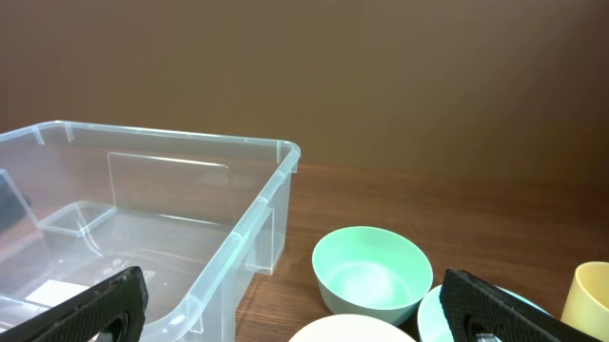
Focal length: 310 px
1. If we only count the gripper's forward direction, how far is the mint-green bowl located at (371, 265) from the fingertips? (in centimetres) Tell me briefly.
It's 21.3 cm.
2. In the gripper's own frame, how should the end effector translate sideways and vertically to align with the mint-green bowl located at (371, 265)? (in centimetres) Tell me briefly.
Shift 8.1 cm right and 18.2 cm down.
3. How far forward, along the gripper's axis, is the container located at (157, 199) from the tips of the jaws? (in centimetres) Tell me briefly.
Approx. 31.8 cm.
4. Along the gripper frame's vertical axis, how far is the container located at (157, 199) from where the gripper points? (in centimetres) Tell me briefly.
Go 15.6 cm down.
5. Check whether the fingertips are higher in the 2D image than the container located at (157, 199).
No.
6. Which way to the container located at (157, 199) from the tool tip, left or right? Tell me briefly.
Should be left.
